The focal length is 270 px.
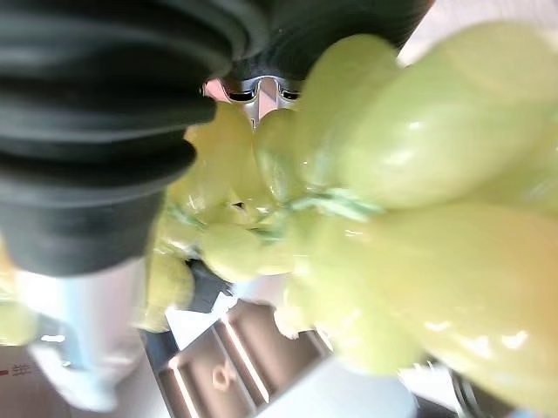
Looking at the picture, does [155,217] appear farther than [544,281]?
Yes

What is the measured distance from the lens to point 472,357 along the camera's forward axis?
0.181ft

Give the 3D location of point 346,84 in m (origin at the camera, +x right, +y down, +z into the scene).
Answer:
(0.020, -0.034, 0.069)

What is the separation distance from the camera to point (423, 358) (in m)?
0.08

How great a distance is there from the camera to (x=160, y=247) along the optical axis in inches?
4.44

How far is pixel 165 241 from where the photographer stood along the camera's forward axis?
0.11 metres

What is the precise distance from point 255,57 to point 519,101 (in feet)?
0.22

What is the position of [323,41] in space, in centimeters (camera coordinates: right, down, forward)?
(1.5, -5.0, 7.6)

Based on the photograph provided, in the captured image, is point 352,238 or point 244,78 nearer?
point 352,238

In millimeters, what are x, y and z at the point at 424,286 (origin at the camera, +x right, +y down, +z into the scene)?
(35, 14, 61)

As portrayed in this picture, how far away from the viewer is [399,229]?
0.07 m

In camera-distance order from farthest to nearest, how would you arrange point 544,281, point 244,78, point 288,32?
point 244,78 > point 288,32 > point 544,281

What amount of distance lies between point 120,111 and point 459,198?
68 millimetres

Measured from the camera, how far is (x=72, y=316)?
0.07 meters

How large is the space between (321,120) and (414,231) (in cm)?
3.6

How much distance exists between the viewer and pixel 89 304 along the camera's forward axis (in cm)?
6.9

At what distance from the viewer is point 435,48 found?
5.6 centimetres

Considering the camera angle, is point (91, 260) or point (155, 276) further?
point (155, 276)

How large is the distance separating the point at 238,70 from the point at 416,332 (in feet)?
0.30

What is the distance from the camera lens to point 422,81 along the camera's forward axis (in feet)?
0.18

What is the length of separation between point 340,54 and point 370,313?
68mm

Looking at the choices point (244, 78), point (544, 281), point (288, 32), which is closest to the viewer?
point (544, 281)
